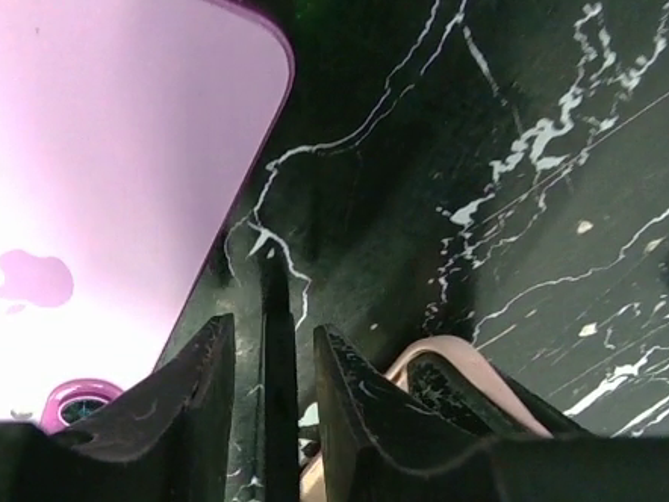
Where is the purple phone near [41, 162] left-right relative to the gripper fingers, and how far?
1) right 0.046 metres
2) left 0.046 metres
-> 2)
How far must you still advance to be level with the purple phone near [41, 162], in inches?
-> 0.2 inches
